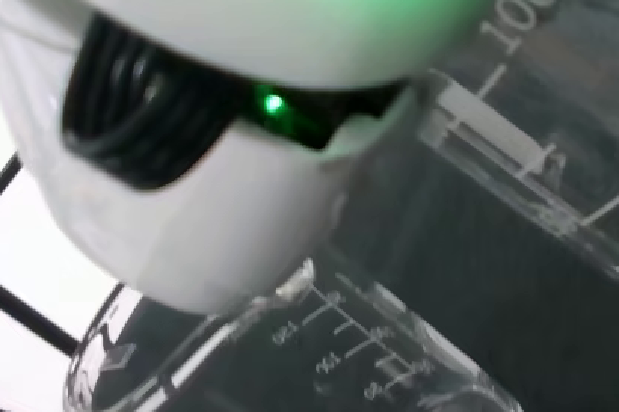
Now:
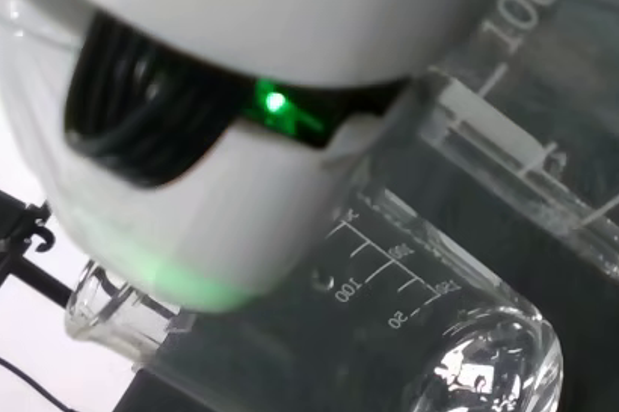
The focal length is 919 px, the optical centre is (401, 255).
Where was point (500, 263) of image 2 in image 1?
[467, 329]
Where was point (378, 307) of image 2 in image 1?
[357, 385]
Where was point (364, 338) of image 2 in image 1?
out of view
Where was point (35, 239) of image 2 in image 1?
out of view
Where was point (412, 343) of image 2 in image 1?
out of view
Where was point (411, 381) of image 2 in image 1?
out of view
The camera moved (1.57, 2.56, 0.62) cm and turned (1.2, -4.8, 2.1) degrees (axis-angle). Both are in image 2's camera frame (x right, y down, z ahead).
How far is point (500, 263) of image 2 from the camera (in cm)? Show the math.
Match in image 1: (467, 329)
Lens distortion: small
Corrected for the turn = (467, 329) rotated by (-1.2, 4.8, -2.1) degrees = (548, 345)
Parallax in y = 345 − 263 = 82 px
Pixels from centre = 345 − 255 = 90 px
Depth = (focal length × move down − pixels from centre × move ahead) ÷ parallax = (919 × 2.56 − 90 × 0.62) ÷ 82 = (2352.64 − 55.8) ÷ 82 = 2296.84 ÷ 82 = 28.0 cm
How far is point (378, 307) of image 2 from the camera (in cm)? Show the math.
Match in image 1: (357, 385)
Lens distortion: small
Corrected for the turn = (357, 385) rotated by (-1.2, 4.8, -2.1) degrees = (439, 405)
Parallax in y = 405 − 307 = 98 px
Pixels from centre = 405 − 255 = 150 px
Depth = (focal length × move down − pixels from centre × move ahead) ÷ parallax = (919 × 2.56 − 150 × 0.62) ÷ 98 = (2352.64 − 93) ÷ 98 = 2259.64 ÷ 98 = 23.1 cm
